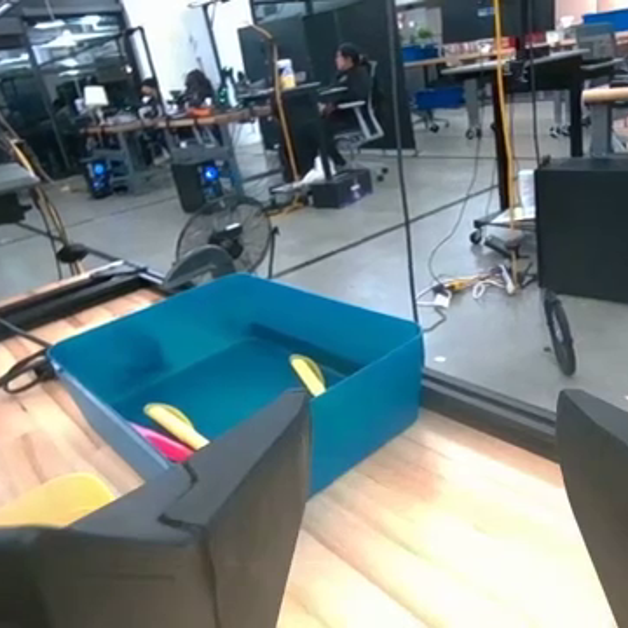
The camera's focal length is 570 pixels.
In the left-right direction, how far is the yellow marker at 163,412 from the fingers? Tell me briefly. Roughly 17.9 cm left for the yellow marker at 163,412.
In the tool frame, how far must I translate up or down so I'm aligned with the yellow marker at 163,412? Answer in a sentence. In the tool frame, the vertical correction needed to align with the yellow marker at 163,412 is 16.2 cm down.
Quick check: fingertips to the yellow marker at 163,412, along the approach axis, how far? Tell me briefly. 28.2 cm in the pointing direction.
